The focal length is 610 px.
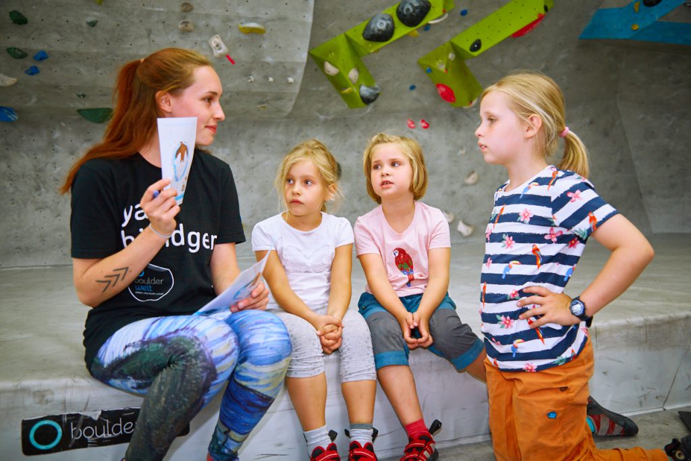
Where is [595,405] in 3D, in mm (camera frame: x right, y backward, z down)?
(727, -1764, 510)

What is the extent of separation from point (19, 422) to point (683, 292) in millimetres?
2342

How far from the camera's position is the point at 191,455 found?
155 centimetres

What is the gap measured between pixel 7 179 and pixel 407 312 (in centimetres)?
303

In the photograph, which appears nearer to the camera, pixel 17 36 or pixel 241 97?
pixel 17 36

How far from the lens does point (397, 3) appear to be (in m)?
3.84

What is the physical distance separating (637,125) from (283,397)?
4.49 meters

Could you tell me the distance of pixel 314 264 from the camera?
5.91ft

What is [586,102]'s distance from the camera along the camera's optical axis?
4961 mm

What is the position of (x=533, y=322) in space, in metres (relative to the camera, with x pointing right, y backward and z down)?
(0.44, -1.43, 0.22)

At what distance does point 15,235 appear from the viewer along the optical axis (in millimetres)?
3748

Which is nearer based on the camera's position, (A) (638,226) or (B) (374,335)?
(B) (374,335)

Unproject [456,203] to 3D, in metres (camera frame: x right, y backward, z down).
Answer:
(0.88, -4.79, -0.21)

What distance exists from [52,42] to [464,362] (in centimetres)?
256

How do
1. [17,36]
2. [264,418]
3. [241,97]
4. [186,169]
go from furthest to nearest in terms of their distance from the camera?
[241,97]
[17,36]
[264,418]
[186,169]

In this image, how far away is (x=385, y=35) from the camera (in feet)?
12.3

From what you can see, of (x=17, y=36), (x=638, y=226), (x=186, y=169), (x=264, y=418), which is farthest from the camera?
(x=638, y=226)

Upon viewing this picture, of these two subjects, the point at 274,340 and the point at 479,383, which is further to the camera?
the point at 479,383

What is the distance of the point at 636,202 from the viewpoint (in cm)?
514

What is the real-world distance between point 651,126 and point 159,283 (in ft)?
15.6

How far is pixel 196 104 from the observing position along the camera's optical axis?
1.46m

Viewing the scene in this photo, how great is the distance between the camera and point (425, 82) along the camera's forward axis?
442 centimetres

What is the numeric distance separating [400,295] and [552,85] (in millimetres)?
753
